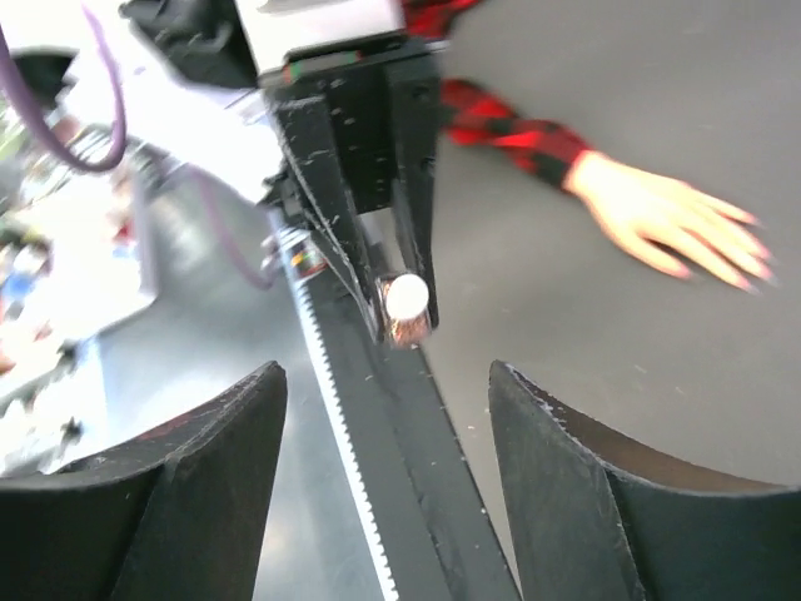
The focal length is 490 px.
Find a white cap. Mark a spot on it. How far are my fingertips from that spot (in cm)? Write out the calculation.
Where the fingertips would meet: pixel (388, 371), depth ≈ 14.9 cm
White cap: pixel (407, 294), depth ≈ 19.1 cm
Ahead = object depth - fingertip depth = 19.1 - 14.9 = 4.2 cm
Right of the fingertips ≈ 0.6 cm
Down from the fingertips ≈ -2.4 cm
Total distance = sqrt(ahead^2 + right^2 + down^2) = sqrt(4.2^2 + 0.6^2 + (-2.4)^2) = 4.9 cm
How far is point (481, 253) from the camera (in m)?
0.562
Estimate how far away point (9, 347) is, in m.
0.731
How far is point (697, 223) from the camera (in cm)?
46.2
